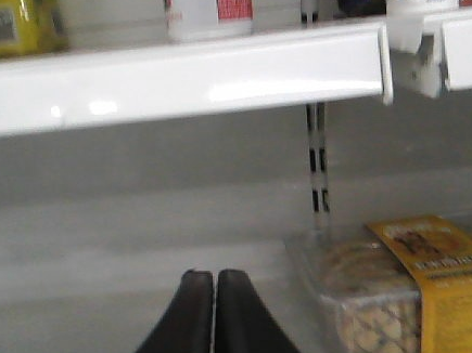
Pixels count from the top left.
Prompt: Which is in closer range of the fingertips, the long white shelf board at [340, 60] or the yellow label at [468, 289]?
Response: the long white shelf board

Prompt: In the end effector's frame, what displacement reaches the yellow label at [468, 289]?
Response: right: 20.0 cm, down: 16.4 cm, forward: 26.0 cm

